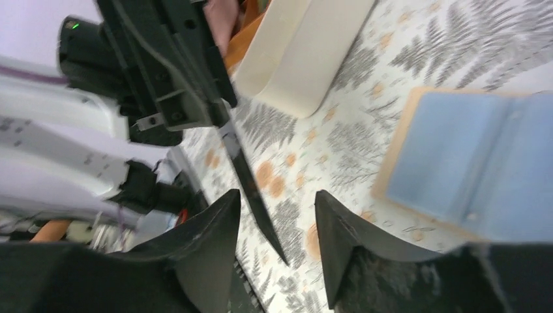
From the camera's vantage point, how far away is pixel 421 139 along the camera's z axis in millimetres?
227

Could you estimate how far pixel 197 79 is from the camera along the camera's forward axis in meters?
0.16

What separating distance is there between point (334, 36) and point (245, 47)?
27.4 cm

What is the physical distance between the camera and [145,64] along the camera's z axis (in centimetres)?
19.6

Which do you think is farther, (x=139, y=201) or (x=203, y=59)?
(x=139, y=201)

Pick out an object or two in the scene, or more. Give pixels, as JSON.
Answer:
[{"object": "thin dark credit card", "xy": [252, 184]}]

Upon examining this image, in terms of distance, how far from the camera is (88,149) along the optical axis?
44.8 centimetres

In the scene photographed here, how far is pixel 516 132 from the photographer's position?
18.0cm

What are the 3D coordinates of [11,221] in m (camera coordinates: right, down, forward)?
(-0.688, 0.158, 0.717)

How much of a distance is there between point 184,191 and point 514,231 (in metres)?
0.53

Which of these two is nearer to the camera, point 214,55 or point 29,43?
point 214,55

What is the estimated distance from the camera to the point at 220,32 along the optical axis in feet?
1.77

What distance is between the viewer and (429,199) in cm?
20.8

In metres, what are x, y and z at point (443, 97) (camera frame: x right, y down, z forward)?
(0.135, -0.051, 0.229)

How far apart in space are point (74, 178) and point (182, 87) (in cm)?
36.0

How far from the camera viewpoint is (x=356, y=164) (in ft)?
0.92

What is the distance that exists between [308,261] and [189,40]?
0.23m

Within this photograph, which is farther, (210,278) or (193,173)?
(193,173)
